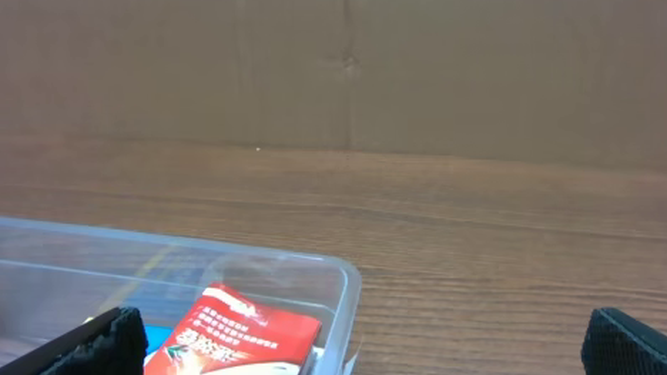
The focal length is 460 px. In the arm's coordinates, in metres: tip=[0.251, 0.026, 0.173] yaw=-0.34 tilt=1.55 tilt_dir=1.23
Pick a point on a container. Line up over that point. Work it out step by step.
Container: pixel (43, 273)
Going straight down, the gripper lands: below the picture
Offset right in the picture ≈ -0.214 m
Offset up in the picture ≈ 0.177 m
Picture right, in the arm's axes = (cos(yaw), sin(yaw)) = (cos(-0.34), sin(-0.34)) = (0.943, -0.333)
Picture up, in the arm's axes = (-sin(yaw), cos(yaw)) = (0.333, 0.943)
Move = offset right × picture right + offset up × picture up = -0.214 × (0.943, -0.333) + 0.177 × (0.333, 0.943) = (-0.143, 0.238) m
Target = tip + move = (0.251, 0.026) + (-0.143, 0.238) = (0.108, 0.264) m
Distance to move = √((-0.143)² + 0.238²) = 0.278 m
Lined up before the move (within 0.02 m)? 0.278 ≥ 0.02, so no
